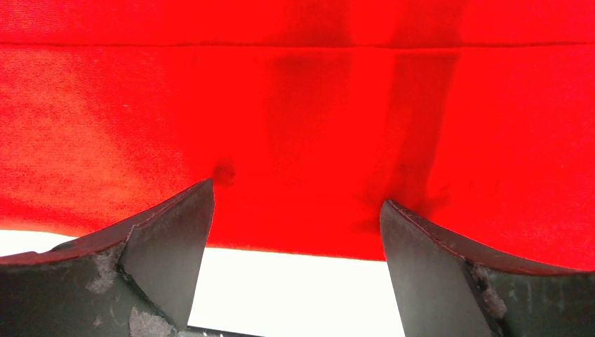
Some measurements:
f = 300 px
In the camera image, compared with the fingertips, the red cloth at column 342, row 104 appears higher.
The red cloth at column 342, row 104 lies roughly 5.4 centimetres from the fingertips.
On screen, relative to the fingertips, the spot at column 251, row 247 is lower.
